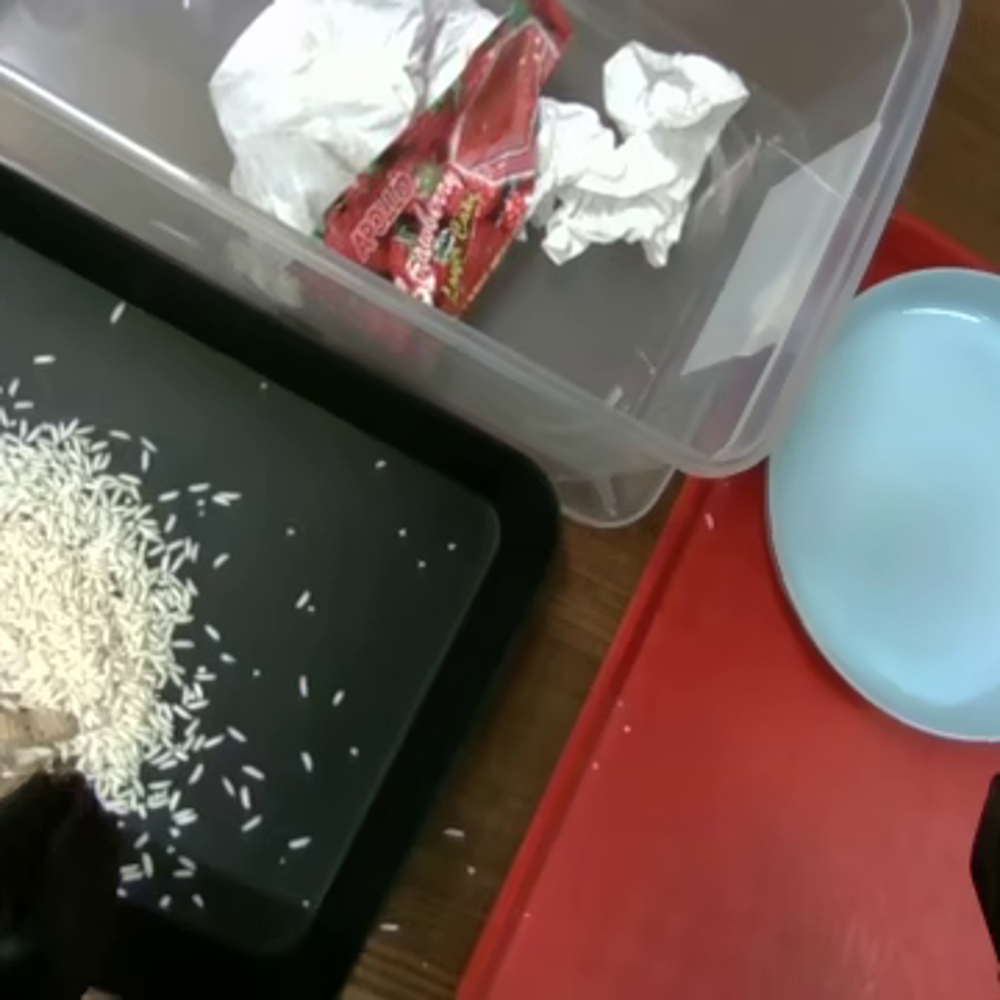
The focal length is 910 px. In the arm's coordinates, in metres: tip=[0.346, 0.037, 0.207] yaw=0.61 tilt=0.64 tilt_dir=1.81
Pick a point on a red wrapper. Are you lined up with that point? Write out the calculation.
Red wrapper: pixel (462, 168)
Where the gripper would land if it went straight down: (377, 683)
Error right in the picture ≈ 0.021 m
Error up in the picture ≈ 0.172 m
Picture right, in the arm's axes = (cos(yaw), sin(yaw)) = (cos(0.61), sin(0.61)) = (0.820, 0.573)
Picture up, in the arm's axes = (-sin(yaw), cos(yaw)) = (-0.573, 0.820)
Move = error right × picture right + error up × picture up = 0.021 × (0.820, 0.573) + 0.172 × (-0.573, 0.820) = (-0.081, 0.153) m
Goal = tip + move = (0.346, 0.037) + (-0.081, 0.153) = (0.265, 0.190) m
Length of the move = √((-0.081)² + 0.153²) = 0.173 m
Lined up (within 0.02 m)? 0.173 ≥ 0.02, so no
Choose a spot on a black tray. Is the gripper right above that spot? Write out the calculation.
Black tray: pixel (351, 529)
Where the gripper would land if it went straight down: (377, 683)
Error right in the picture ≈ -0.010 m
Error up in the picture ≈ 0.052 m
Picture right, in the arm's axes = (cos(yaw), sin(yaw)) = (cos(0.61), sin(0.61)) = (0.820, 0.573)
Picture up, in the arm's axes = (-sin(yaw), cos(yaw)) = (-0.573, 0.820)
Move = error right × picture right + error up × picture up = -0.010 × (0.820, 0.573) + 0.052 × (-0.573, 0.820) = (-0.038, 0.037) m
Goal = tip + move = (0.346, 0.037) + (-0.038, 0.037) = (0.308, 0.074) m
Length of the move = √((-0.038)² + 0.037²) = 0.053 m
Lined up (within 0.02 m)? 0.053 ≥ 0.02, so no
